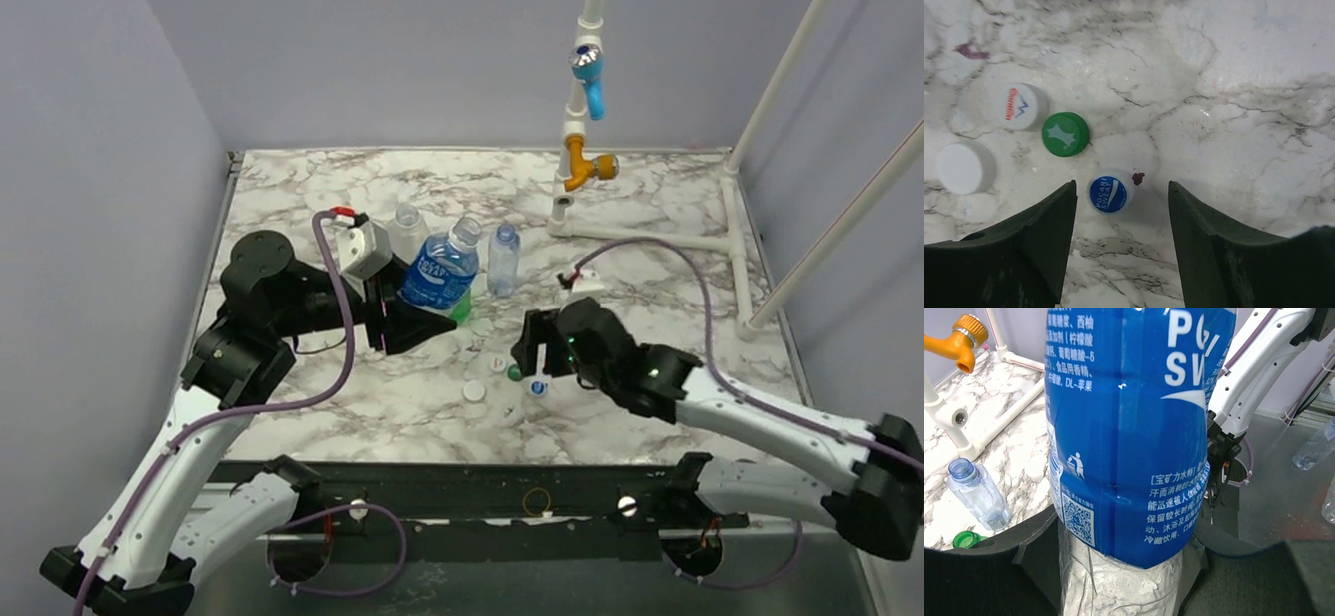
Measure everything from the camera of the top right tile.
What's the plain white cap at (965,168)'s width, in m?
0.043m.
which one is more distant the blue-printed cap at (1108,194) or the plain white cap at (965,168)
The plain white cap.
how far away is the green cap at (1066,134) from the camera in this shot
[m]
0.161m.
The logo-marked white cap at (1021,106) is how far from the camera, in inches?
6.4in.
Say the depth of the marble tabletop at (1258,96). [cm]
15.2cm.
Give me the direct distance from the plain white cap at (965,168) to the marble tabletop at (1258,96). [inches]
8.1in.
